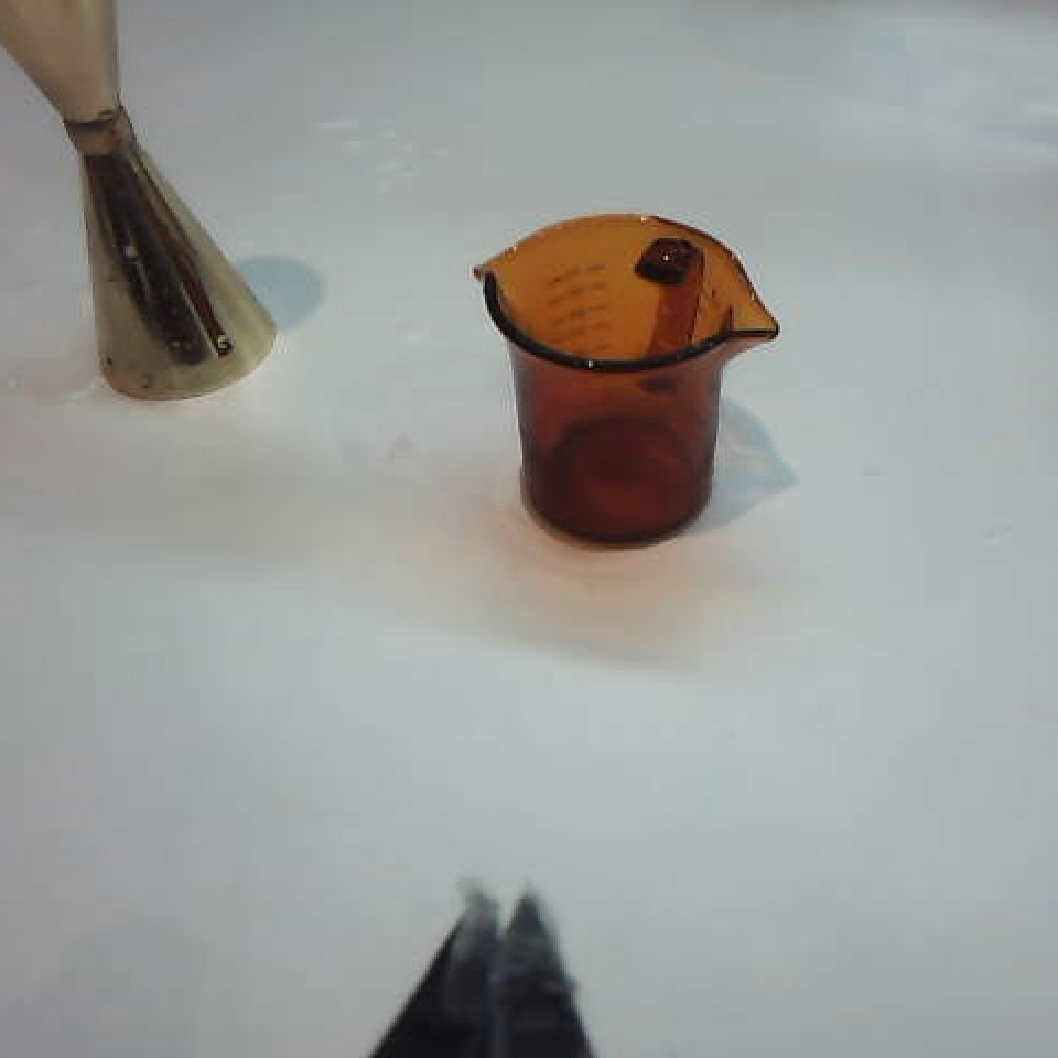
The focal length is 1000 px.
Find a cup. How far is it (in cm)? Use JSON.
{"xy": [620, 380], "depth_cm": 21.2}
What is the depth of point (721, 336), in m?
0.210
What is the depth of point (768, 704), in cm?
22.1
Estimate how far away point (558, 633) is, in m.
0.234
